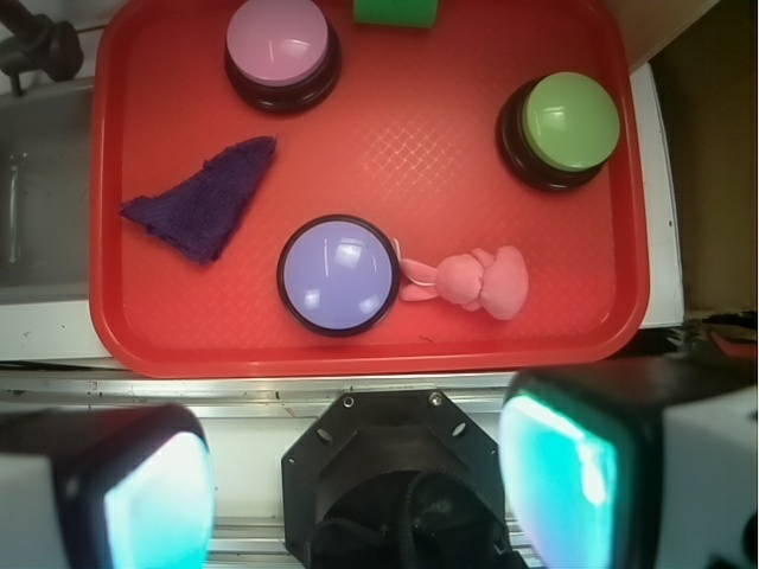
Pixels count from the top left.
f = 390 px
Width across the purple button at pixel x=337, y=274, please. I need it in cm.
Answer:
Looks like 8.3 centimetres.
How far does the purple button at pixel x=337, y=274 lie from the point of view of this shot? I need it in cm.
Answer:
Estimated at 25.9 centimetres.
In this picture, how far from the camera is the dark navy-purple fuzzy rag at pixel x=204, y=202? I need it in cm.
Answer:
Looks like 27.8 centimetres.
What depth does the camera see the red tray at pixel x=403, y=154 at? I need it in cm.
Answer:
Roughly 29.5 centimetres.
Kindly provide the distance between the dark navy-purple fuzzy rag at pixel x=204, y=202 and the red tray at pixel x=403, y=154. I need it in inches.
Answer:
About 5.9 inches, straight-line.
